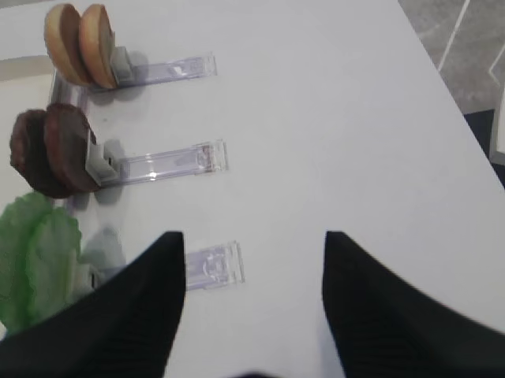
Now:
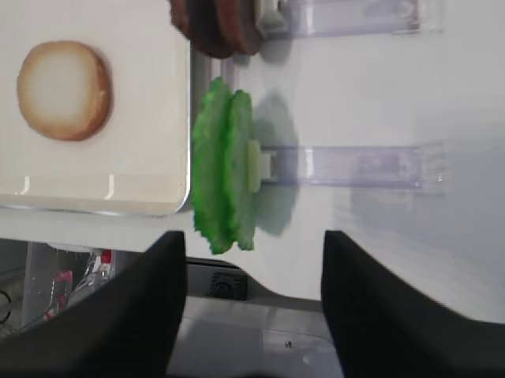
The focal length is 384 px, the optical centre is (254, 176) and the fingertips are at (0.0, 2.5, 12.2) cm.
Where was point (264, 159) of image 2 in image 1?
[82, 268]
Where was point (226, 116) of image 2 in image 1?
[33, 224]
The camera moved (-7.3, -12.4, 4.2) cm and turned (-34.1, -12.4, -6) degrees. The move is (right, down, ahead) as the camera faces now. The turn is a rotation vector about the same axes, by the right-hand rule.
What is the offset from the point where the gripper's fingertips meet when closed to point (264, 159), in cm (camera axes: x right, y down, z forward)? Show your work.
In image 1: (82, 268)
Lens distortion: small
With the camera's turn undone = (82, 268) rotated by (34.1, 12.4, 6) degrees = (174, 18)
Shift in y = 18 - 159 = -141 px
Pixels from centre = 18 - 176 = -158 px
Depth = (focal length · move down - pixels from centre · move ahead) / shift = (384 · (-12.4) - (-158) · 4.2) / (-141) = (-4761.6 - (-663.6)) / (-141) = -4098 / (-141) = 29.1 cm
Right of the camera = (x - centre x) · depth / focal length = (264 - 254) · 29.1 / 384 = 0.8 cm
Down from the camera = (y - centre y) · depth / focal length = (159 - 176) · 29.1 / 384 = -1.3 cm
Offset = (right, down, depth) - fingertips = (0.8, -1.3, 29.1) - (0.0, 2.5, 12.2) = (0.8, -3.8, 16.9) cm
If I closed now, would that point be between the fingertips? no
